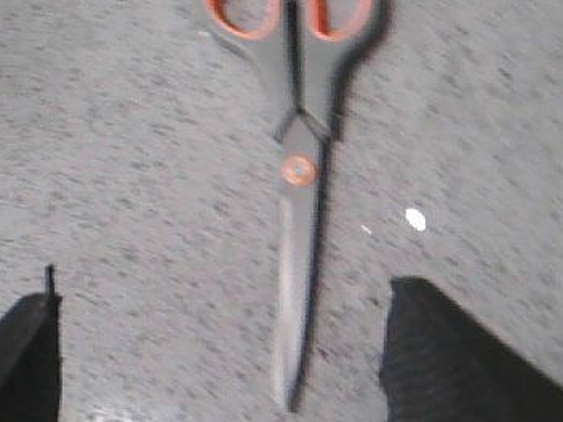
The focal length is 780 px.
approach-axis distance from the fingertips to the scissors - 20 centimeters
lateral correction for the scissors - Right: 3 centimeters
